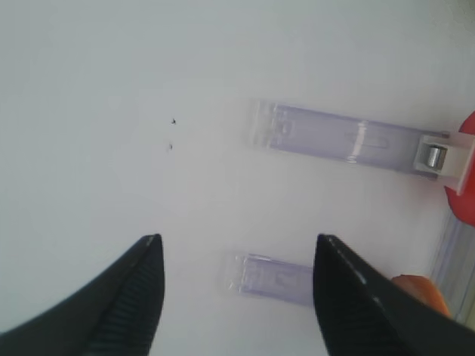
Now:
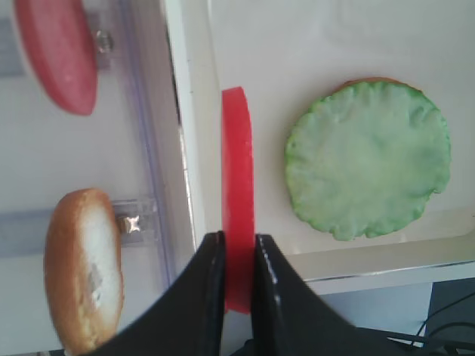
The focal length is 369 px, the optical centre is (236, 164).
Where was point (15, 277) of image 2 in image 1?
[289, 319]
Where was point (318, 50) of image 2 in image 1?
out of view
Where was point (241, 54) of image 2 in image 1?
out of view
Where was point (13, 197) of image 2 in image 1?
hidden
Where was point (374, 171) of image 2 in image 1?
out of view
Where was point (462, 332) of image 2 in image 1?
out of view
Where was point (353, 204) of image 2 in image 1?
out of view
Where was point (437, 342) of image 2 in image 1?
out of view
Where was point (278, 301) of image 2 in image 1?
on the gripper
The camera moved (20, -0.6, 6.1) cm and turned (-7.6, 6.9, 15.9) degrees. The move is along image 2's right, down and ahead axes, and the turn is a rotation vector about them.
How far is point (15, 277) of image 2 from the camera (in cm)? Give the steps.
In image 1: (289, 319)
Lens distortion: small
Without the rotation = (289, 319) rotated by (7.6, -6.9, -15.9) degrees = (275, 250)
Parallax in x = 275 - 15 = 260 px
Pixels from centre = 275 - 236 = 39 px
Depth = (focal length × move right - pixels from centre × move ahead) / parallax = (369 × 20 - 39 × 6.1) / 260 = (7380 - 237.9) / 260 = 7142.1 / 260 = 27.5 cm
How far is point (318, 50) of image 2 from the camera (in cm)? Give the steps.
In image 1: out of view, so can't triangulate
Depth ≈ 24.8 cm
